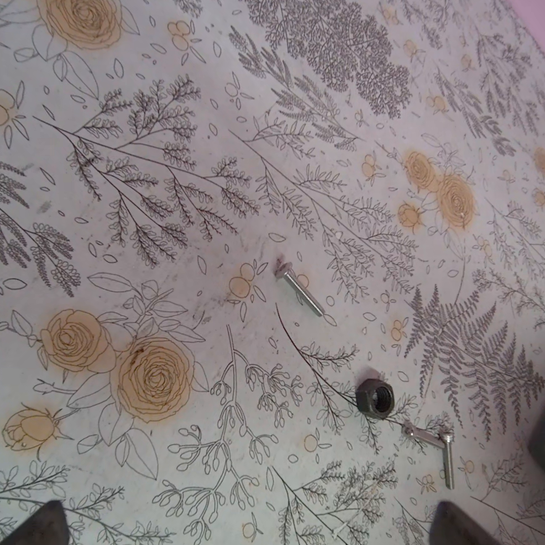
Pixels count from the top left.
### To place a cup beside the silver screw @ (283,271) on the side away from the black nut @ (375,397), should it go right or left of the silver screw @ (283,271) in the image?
left

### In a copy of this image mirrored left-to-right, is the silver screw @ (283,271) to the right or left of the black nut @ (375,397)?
right

